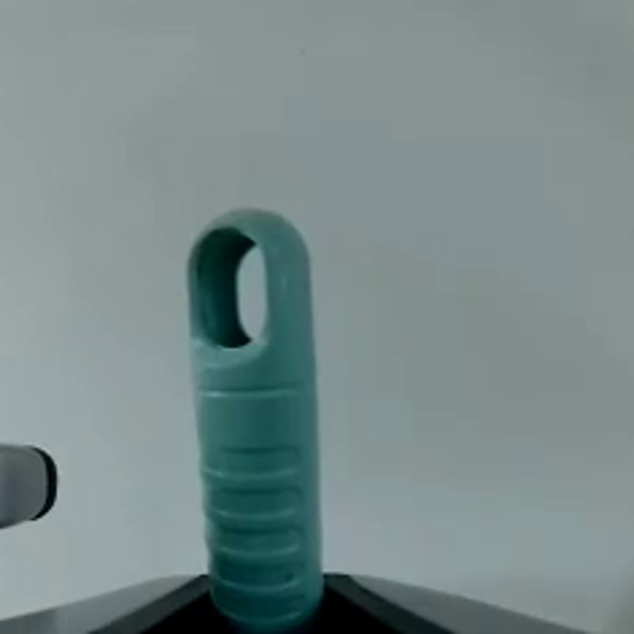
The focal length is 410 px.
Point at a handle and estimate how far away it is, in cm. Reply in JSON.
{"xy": [257, 406], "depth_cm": 7.5}
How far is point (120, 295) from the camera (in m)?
0.234
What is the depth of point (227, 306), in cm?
8.1
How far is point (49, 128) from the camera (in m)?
0.236
